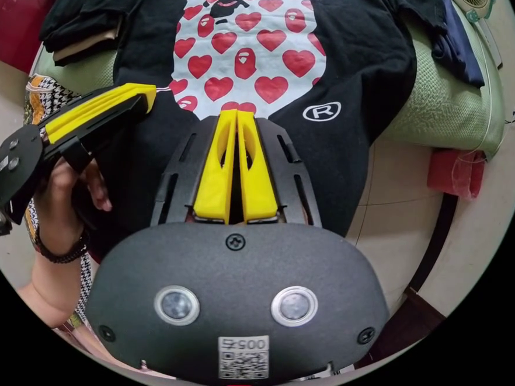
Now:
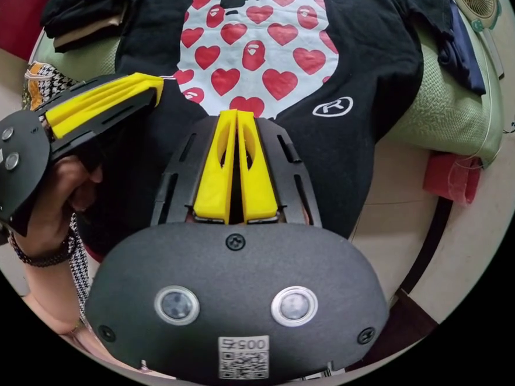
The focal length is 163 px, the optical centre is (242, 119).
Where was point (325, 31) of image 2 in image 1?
[313, 33]
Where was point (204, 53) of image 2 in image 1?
[196, 62]
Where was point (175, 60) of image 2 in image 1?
[169, 70]
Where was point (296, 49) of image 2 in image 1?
[286, 52]
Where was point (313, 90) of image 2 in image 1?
[303, 93]
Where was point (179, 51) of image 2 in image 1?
[173, 61]
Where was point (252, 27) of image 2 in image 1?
[242, 35]
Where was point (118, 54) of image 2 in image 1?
[116, 66]
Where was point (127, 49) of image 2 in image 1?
[124, 62]
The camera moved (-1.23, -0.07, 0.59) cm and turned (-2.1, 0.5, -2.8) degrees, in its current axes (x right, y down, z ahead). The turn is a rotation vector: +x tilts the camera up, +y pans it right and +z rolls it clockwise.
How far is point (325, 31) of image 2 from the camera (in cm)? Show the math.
Match in image 1: (313, 33)
Lens distortion: too large to triangulate
Depth by eye ≈ 21.8 cm
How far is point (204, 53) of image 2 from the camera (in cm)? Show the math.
Match in image 1: (196, 62)
Lens distortion: small
Corrected for the turn = (196, 62) rotated by (2.1, -0.5, 2.8) degrees = (197, 53)
Disparity in x = 197 − 204 = -7 px, too small to triangulate
Depth by eye ≈ 26.0 cm
